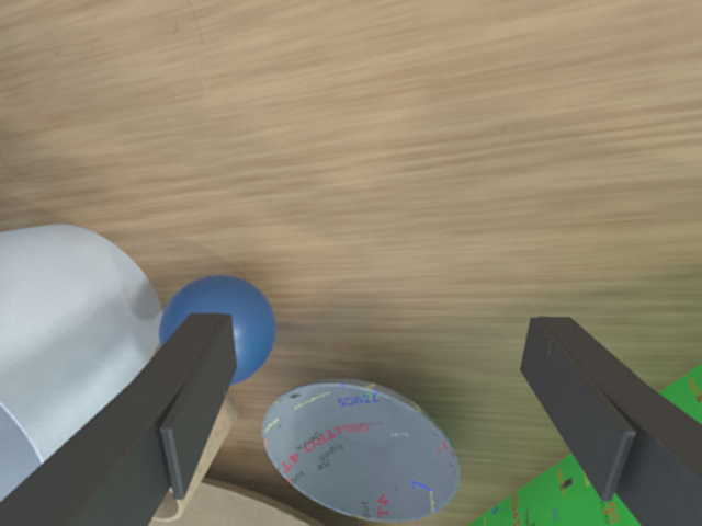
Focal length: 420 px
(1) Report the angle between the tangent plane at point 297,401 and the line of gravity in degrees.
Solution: 48
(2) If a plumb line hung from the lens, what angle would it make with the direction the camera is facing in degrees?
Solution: 32
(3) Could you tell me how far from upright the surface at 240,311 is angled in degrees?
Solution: 15
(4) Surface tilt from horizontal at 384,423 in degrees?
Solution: 0
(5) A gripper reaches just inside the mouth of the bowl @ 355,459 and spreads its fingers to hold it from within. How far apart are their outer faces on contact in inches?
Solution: 3.2
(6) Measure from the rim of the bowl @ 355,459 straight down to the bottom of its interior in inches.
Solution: 0.8
